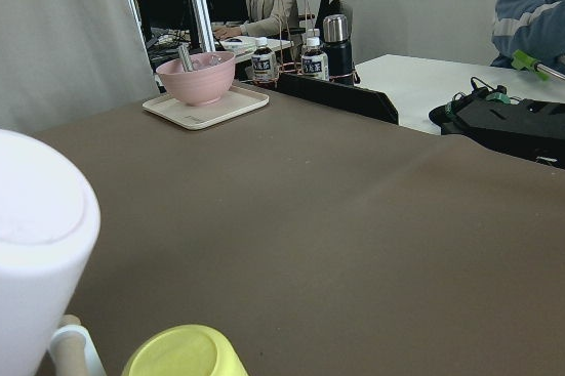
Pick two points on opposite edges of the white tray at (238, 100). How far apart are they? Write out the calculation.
Actual size ≈ 27.4 cm
Edges: (156, 114), (268, 102)
Size in pixels = sqrt((268 - 156)^2 + (114 - 102)^2) = 113 px
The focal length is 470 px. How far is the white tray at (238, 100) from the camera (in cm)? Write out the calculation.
Depth = focal length * actual size / size in pixels = 470 * 27.4 / 113 = 114.0 cm
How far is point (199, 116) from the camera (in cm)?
110.6
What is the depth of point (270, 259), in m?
0.564
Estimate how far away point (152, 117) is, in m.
1.163
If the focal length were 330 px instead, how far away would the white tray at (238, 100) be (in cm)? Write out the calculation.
Depth = focal length * actual size / size in pixels = 330 * 27.4 / 113 = 80.0 cm
